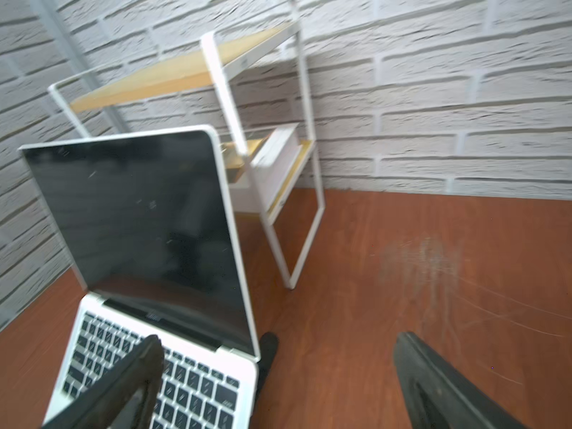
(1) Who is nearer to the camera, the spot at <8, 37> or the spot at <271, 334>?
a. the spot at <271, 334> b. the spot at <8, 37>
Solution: a. the spot at <271, 334>
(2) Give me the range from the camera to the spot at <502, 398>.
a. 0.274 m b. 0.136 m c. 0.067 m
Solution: a. 0.274 m
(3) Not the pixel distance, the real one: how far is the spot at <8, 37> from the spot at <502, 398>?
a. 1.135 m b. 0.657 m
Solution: a. 1.135 m
